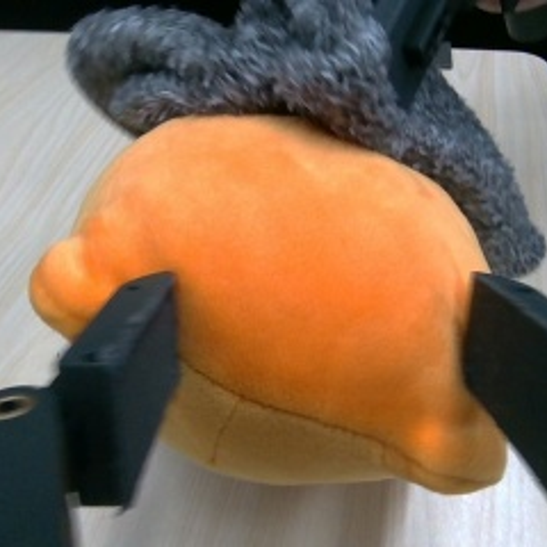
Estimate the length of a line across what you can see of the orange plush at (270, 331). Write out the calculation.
Actual size ≈ 8.8 cm
Opposite edges: (263, 479), (281, 117)
Size in pixels = √((281 − 263)² + (479 − 117)²) = 362 px
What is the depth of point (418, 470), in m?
0.092
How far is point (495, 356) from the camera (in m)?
0.087
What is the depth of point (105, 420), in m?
0.066
